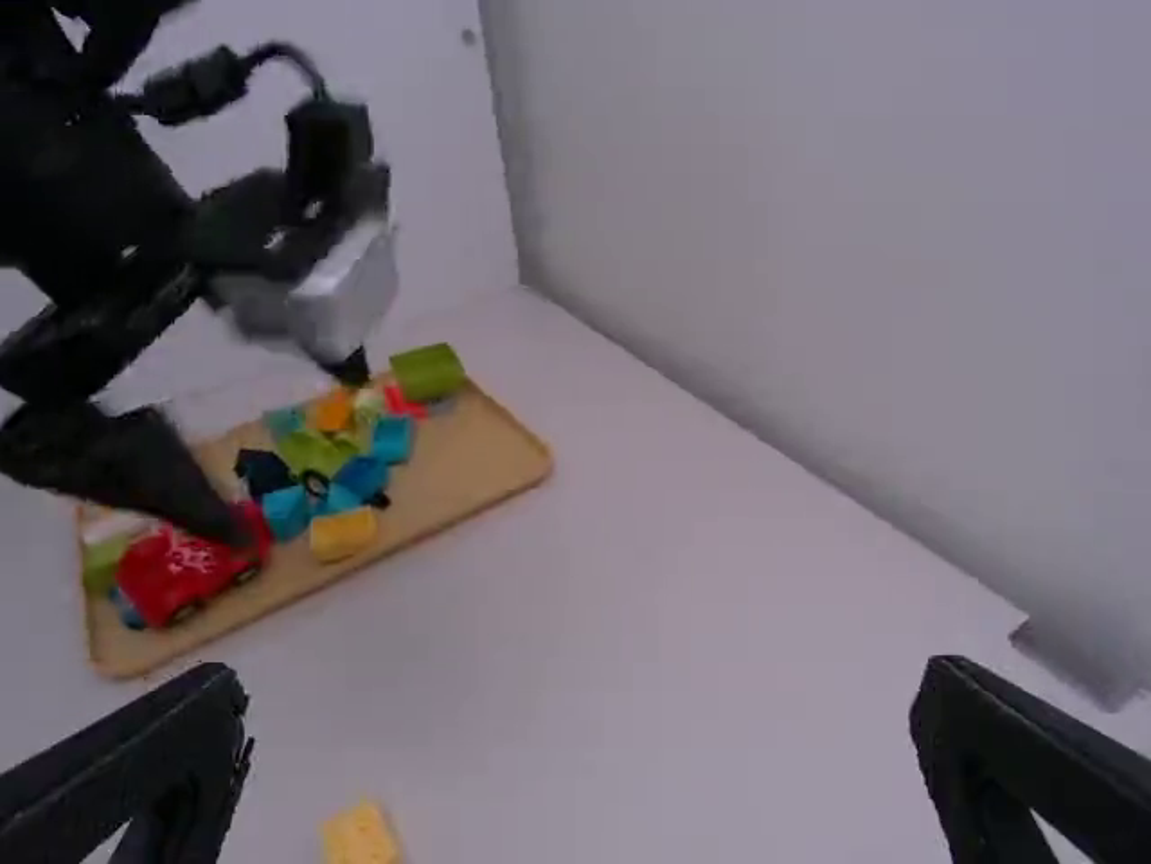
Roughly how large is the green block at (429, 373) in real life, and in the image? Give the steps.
Physical size ≈ 7.0 cm
Opposite edges: (395, 382), (463, 365)
Size in the image = √((463 − 395)² + (382 − 365)²) = 70 px
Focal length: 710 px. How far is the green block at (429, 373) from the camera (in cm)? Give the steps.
Distance = focal length × physical size / size in the image = 710 × 7.0 / 70 = 71.0 cm
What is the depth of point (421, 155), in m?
0.825
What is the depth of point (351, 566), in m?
0.546
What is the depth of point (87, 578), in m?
0.544
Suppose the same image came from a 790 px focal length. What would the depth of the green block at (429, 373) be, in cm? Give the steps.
Distance = focal length × physical size / size in the image = 790 × 7.0 / 70 = 79.0 cm
